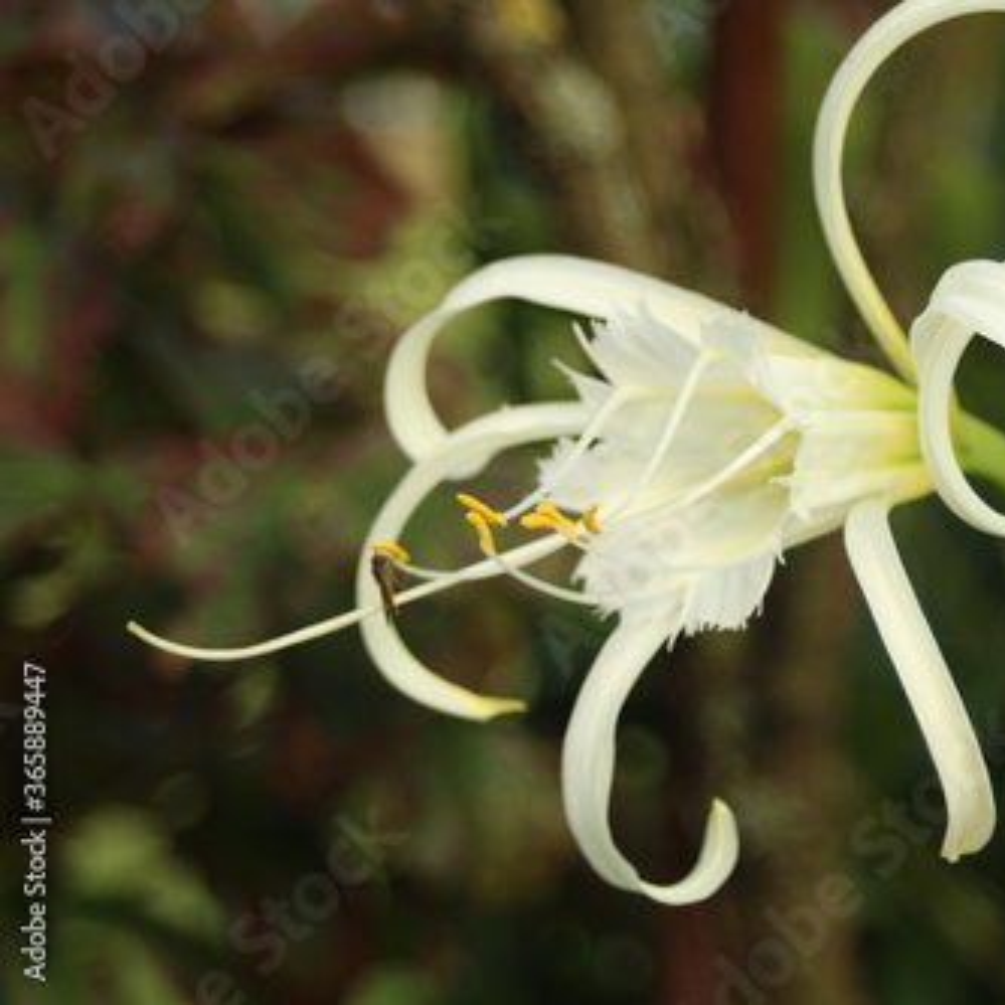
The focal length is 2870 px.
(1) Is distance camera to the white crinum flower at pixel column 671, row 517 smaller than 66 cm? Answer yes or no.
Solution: yes
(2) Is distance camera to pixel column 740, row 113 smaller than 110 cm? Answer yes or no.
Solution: yes
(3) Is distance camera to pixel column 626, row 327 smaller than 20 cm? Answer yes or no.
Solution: no
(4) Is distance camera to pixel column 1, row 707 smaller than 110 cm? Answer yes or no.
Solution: yes
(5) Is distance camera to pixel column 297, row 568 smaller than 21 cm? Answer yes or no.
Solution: no
